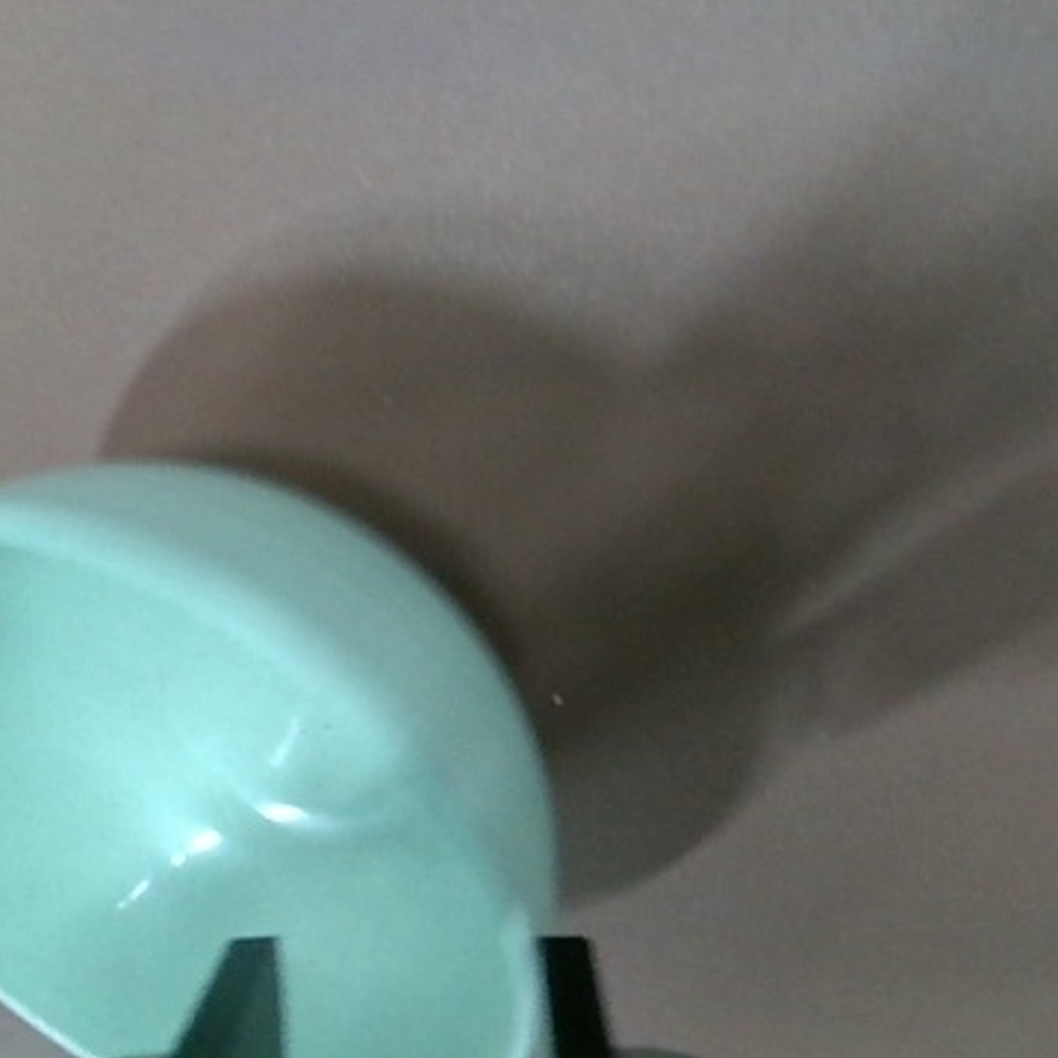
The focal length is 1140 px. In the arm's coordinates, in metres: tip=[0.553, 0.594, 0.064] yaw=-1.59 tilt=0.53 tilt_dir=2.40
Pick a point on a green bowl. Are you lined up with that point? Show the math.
Green bowl: pixel (134, 717)
Spot straight below the gripper: (543, 740)
Offset right in the image ~ -0.084 m
Offset up in the image ~ -0.007 m, after correcting for the viewing angle (in raw pixels, the point is above the landing spot)
Image right, in the arm's axes = (cos(yaw), sin(yaw)) = (cos(-1.59), sin(-1.59)) = (-0.019, -1.000)
Image up, in the arm's axes = (-sin(yaw), cos(yaw)) = (1.000, -0.019)
Move = offset right * image right + offset up * image up = -0.084 * (-0.019, -1.000) + (-0.007) * (1.000, -0.019) = (-0.005, 0.084) m
New position = tip + move = (0.553, 0.594) + (-0.005, 0.084) = (0.548, 0.678) m
Length of the move = sqrt((-0.005)**2 + 0.084**2) = 0.084 m
Lined up (within 0.02 m)? 0.084 >= 0.02, so no
